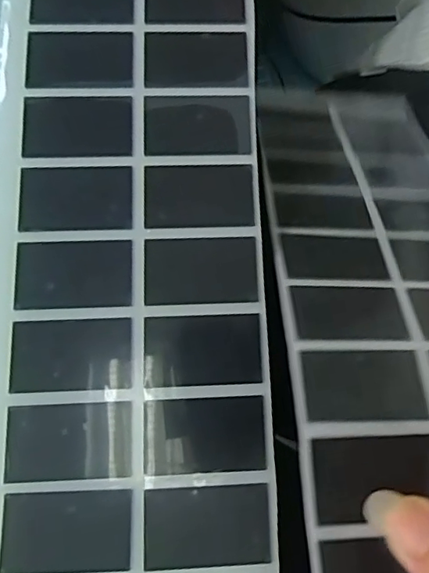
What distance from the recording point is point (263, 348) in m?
0.195

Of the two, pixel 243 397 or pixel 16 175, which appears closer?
pixel 243 397

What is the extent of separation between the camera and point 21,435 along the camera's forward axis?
190 mm

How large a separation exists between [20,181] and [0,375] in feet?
0.233

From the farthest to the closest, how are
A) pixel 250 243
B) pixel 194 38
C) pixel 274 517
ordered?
pixel 194 38, pixel 250 243, pixel 274 517

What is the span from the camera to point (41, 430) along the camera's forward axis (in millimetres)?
191

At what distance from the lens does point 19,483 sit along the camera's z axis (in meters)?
0.186

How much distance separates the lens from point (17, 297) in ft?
0.666

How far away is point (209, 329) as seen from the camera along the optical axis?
0.648 ft

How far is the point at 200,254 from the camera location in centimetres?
20.5

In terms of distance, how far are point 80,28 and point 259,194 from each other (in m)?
0.099

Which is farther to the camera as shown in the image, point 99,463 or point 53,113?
point 53,113

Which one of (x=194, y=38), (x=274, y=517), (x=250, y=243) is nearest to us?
(x=274, y=517)

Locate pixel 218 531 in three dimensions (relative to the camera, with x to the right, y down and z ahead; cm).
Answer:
(0.1, 8.0, 18.0)

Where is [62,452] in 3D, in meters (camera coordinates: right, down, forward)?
(-0.050, 0.055, 0.189)

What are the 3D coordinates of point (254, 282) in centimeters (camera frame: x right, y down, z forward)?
(1.5, -0.1, 20.2)

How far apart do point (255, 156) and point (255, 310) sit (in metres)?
0.060

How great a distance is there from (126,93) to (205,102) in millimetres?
30

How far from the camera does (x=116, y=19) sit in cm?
22.9

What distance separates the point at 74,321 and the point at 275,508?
0.094 m

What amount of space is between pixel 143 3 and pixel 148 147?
64 mm

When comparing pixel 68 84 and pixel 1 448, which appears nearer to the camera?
pixel 1 448

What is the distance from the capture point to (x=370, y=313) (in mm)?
322
